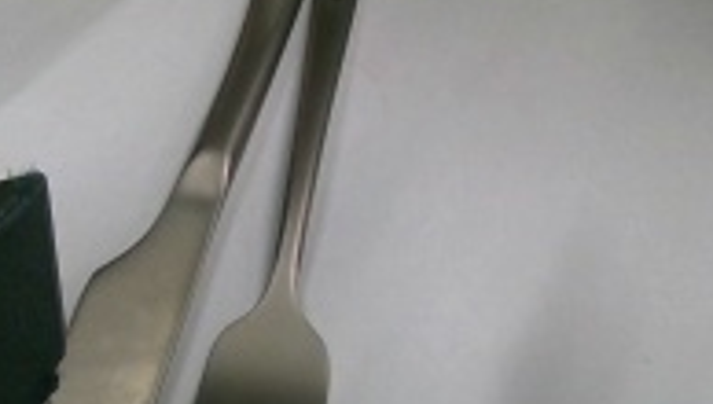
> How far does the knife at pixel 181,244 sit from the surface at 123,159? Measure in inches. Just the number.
1
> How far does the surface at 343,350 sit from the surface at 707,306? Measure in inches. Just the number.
3
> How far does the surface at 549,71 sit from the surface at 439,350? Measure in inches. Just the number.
4
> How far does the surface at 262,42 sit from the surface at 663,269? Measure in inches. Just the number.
4
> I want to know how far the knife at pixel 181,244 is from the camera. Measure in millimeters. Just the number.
168
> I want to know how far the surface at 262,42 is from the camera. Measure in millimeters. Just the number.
205
